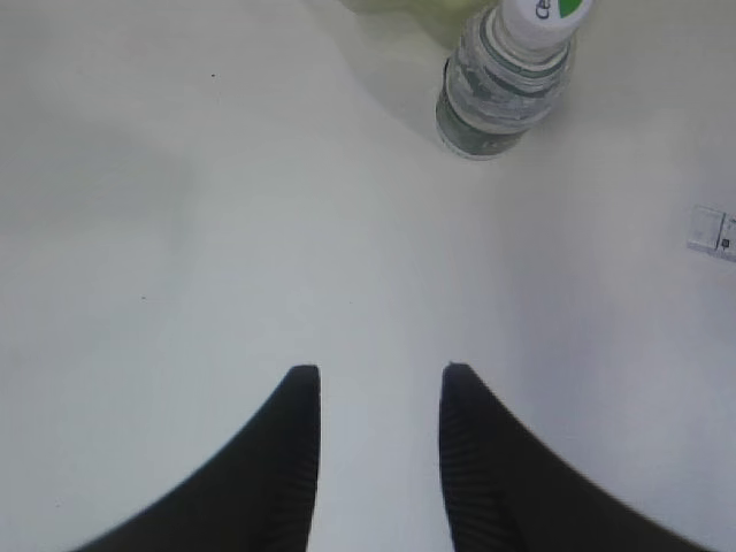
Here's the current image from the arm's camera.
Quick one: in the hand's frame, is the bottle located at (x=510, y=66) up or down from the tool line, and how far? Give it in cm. 6.5 cm up
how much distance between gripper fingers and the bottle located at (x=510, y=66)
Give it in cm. 18.6 cm
